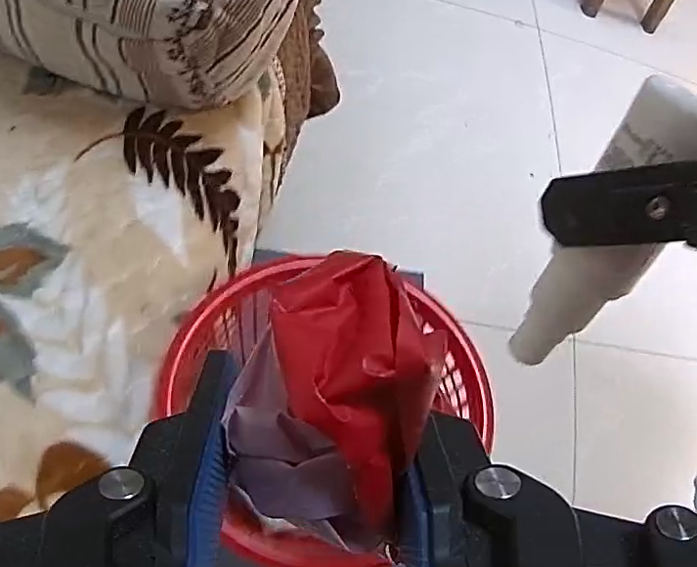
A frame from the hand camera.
Where along the depth axis is the point at (x=453, y=282), counting from the camera in inches?
Answer: 36.5 inches.
Estimate the distance from the camera to the point at (x=152, y=125). Measure in inches.
Answer: 17.3 inches.
Estimate how far from the lens the point at (x=606, y=177) is. Measure in inches.
Answer: 5.5 inches.
